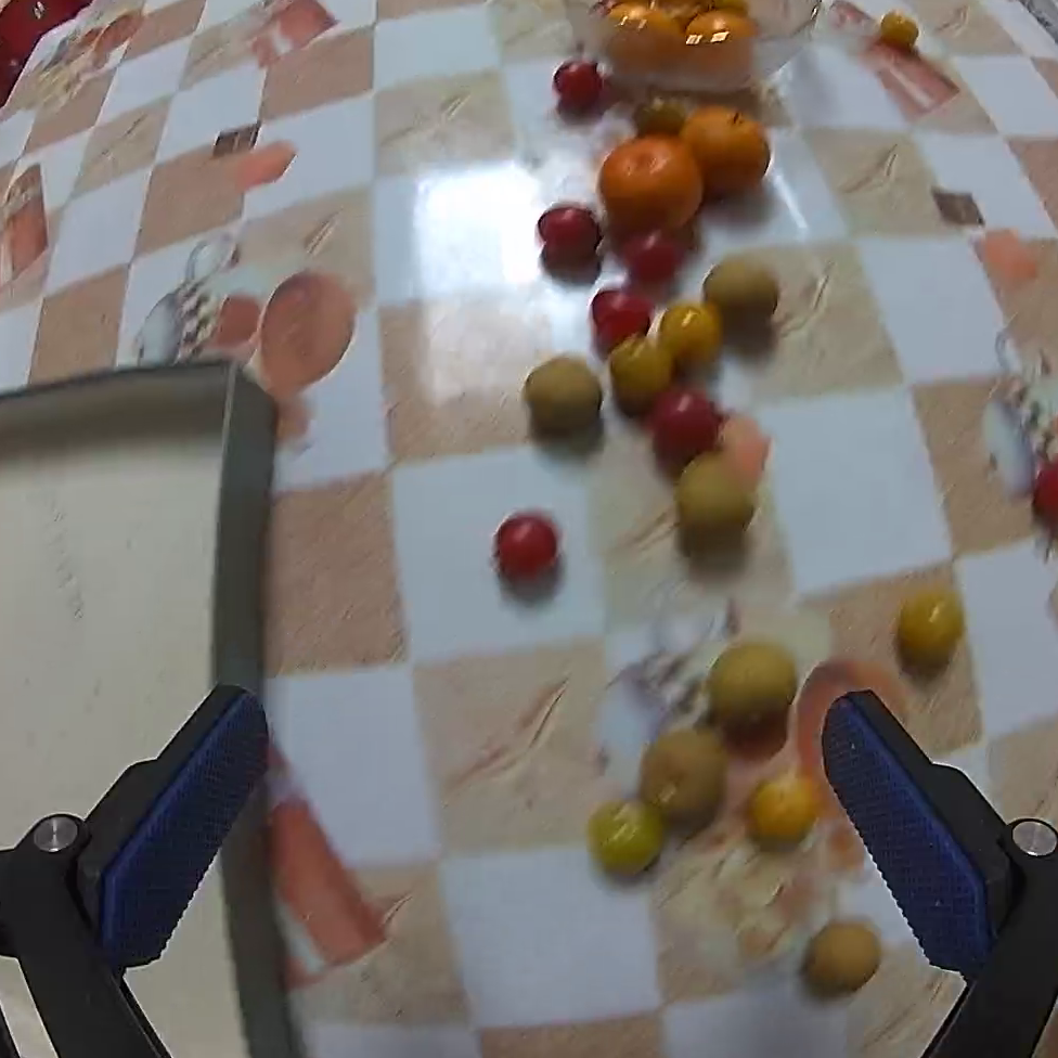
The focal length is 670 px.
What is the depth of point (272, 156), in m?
0.272
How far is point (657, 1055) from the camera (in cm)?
16.7
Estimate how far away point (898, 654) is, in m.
0.197
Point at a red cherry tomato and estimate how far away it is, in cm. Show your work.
Pixel: (525, 544)
Opposite edges: (526, 513), (526, 581)
Apparent size = 581 - 513 = 68 px
Physical size ≈ 2.1 cm
Depth = focal length * physical size / apparent size = 670 * 2.1 / 68 = 20.7 cm
